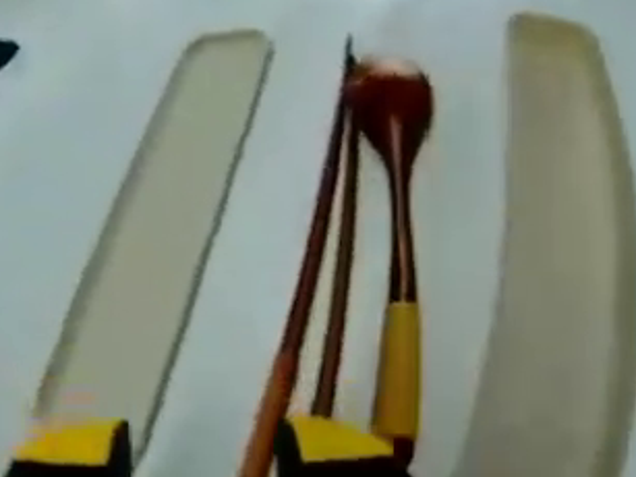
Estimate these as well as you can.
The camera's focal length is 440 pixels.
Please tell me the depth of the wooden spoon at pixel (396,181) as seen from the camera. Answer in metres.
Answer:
I'd estimate 0.167 m.
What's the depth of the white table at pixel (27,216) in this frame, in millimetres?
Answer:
202 mm or so.
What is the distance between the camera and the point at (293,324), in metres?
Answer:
About 0.149 m from the camera.
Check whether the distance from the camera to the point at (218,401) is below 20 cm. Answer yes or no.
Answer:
Yes
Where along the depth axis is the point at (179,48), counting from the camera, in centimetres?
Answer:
Roughly 24.8 cm from the viewpoint.
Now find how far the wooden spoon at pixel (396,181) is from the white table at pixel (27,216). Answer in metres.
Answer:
roughly 0.194 m
